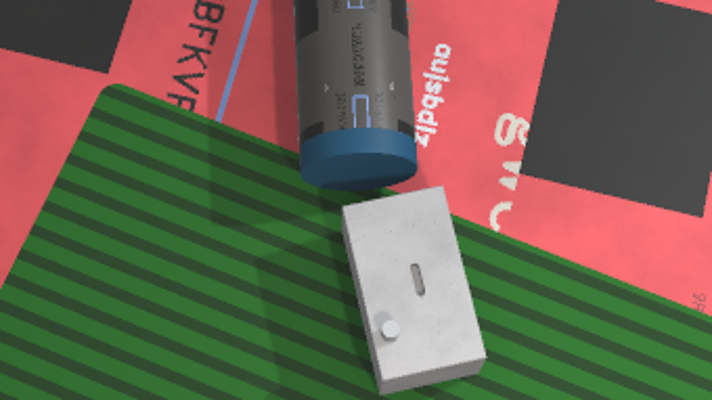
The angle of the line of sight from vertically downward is 17 degrees.
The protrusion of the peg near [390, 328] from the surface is 1.3 cm.
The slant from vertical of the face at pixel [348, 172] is 0 degrees.
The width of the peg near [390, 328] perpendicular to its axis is 1.0 cm.
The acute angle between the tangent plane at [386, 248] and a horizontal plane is 0 degrees.
